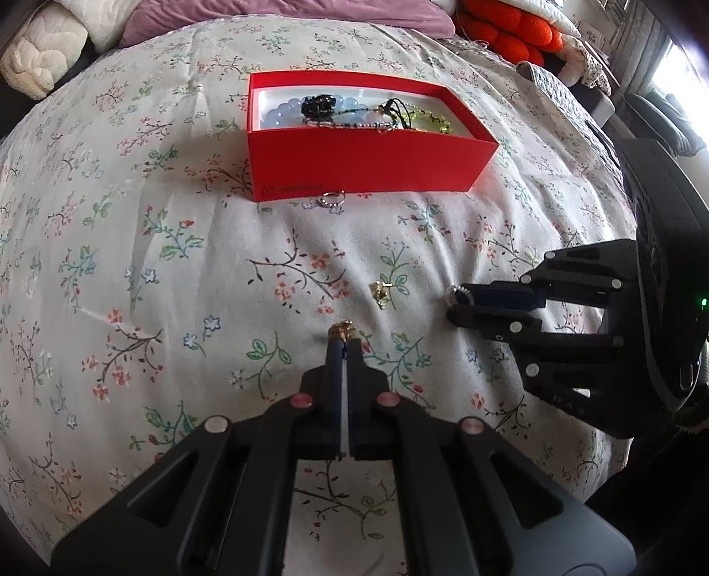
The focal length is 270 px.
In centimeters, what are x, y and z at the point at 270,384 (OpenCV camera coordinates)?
(-3.5, 5.1, 12.2)

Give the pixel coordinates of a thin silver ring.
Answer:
[332, 200]

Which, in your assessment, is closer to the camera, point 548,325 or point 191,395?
point 191,395

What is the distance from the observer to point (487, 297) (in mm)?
154

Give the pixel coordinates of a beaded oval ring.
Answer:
(453, 294)

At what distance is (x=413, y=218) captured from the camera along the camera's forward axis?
0.603ft

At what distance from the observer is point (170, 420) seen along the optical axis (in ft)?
0.331

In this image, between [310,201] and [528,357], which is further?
[310,201]

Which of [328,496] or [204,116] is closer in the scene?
[328,496]

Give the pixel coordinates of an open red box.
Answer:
(354,164)

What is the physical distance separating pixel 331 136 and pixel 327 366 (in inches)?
4.73

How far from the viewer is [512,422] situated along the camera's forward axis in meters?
0.125

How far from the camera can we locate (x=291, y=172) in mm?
157

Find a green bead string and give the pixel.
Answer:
(432,119)

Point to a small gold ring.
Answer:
(341, 329)

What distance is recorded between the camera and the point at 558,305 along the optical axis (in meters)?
0.165

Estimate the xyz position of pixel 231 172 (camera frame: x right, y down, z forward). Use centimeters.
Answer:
(-8.0, -7.7, 17.5)

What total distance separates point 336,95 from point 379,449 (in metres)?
0.220

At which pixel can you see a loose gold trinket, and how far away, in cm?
(383,290), 15.6 cm

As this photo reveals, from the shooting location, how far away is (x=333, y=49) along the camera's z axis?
0.921ft

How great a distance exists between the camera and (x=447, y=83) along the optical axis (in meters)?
0.324

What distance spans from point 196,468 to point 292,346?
3.40 inches

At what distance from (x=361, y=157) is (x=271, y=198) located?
6.5 centimetres
